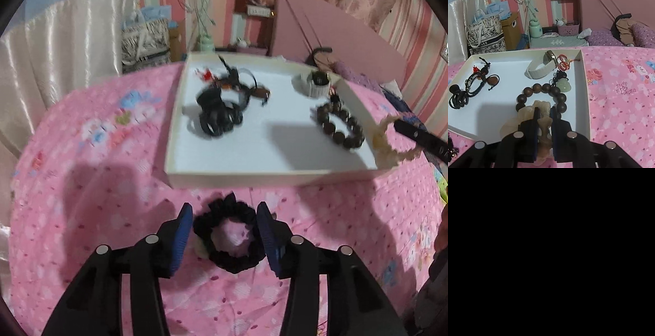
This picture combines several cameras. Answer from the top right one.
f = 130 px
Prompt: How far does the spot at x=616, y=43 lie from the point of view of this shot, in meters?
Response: Estimated at 0.810 m.

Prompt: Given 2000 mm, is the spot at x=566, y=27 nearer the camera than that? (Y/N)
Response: Y

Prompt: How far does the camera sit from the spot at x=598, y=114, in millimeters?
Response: Maybe 215 mm.

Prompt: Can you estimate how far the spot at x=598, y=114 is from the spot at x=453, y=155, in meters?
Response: Straight line: 0.291 m.

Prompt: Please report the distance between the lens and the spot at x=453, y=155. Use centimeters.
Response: About 16.1 cm.

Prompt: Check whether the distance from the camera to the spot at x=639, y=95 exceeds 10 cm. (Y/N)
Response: Y

